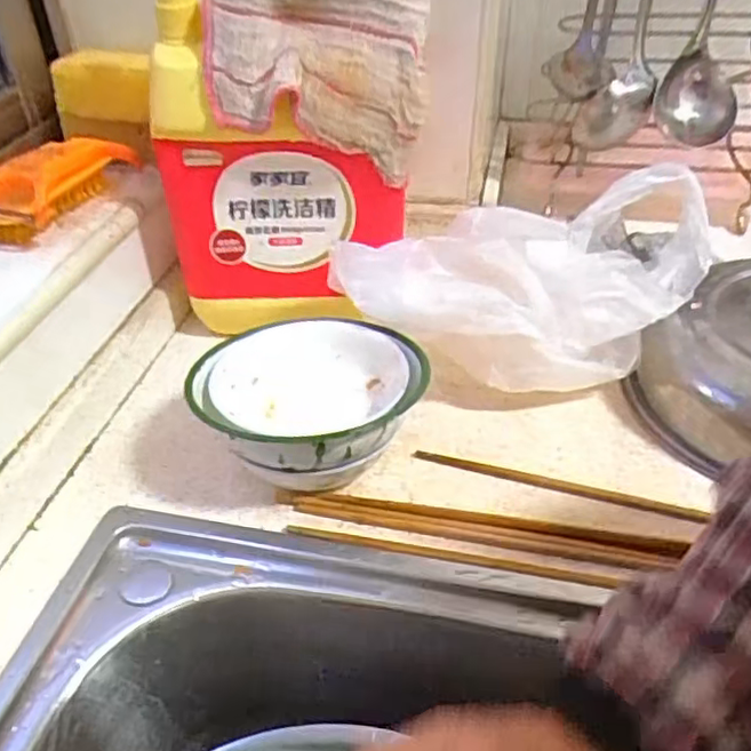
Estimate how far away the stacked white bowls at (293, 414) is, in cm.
50.8
